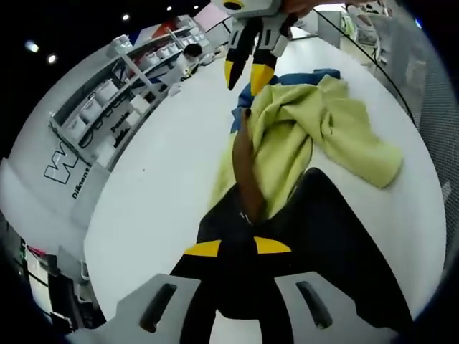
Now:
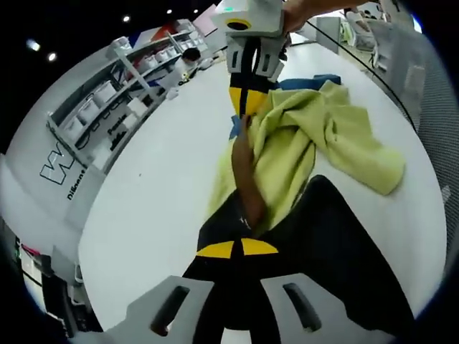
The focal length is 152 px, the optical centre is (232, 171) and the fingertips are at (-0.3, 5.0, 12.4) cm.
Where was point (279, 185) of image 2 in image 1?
[276, 178]
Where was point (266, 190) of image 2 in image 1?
[264, 183]
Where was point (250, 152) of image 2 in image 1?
[249, 144]
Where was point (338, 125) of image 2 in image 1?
[335, 118]
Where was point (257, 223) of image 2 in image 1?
[257, 218]
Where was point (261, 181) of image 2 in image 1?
[259, 174]
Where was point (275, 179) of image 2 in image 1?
[272, 172]
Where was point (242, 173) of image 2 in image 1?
[242, 165]
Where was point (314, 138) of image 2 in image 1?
[310, 132]
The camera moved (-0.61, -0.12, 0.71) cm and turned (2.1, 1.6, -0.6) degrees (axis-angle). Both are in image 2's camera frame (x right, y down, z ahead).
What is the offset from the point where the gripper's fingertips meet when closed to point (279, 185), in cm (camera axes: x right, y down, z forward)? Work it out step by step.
Same point in image 1: (276, 178)
Lens distortion: small
Without the rotation = (276, 178) rotated by (-2.1, -1.6, 0.6) degrees = (271, 184)
Disparity in x = 271 − 279 = -8 px, too small to triangulate
Depth ≈ 15.3 cm
Right of the camera = (x − centre x) × depth ÷ focal length = (279 − 232) × 15.3 ÷ 152 = 4.7 cm
Down from the camera = (y − centre y) × depth ÷ focal length = (185 − 171) × 15.3 ÷ 152 = 1.4 cm
From the fingertips = (right, down, depth) − fingertips = (4.7, 1.4, 15.3) − (-0.3, 5.0, 12.4) = (5.0, -3.6, 2.9) cm
Is that point where the fingertips would close? no
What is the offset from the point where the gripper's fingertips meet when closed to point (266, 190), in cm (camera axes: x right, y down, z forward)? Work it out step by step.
Same point in image 1: (264, 183)
Lens distortion: small
Without the rotation = (264, 183) rotated by (-2.1, -1.6, 0.6) degrees = (260, 189)
Disparity in x = 260 − 266 = -6 px, too small to triangulate
Depth ≈ 15.6 cm
Right of the camera = (x − centre x) × depth ÷ focal length = (266 − 232) × 15.6 ÷ 152 = 3.5 cm
Down from the camera = (y − centre y) × depth ÷ focal length = (190 − 171) × 15.6 ÷ 152 = 1.9 cm
From the fingertips = (right, down, depth) − fingertips = (3.5, 1.9, 15.6) − (-0.3, 5.0, 12.4) = (3.8, -3.1, 3.2) cm
Is that point where the fingertips would close? no
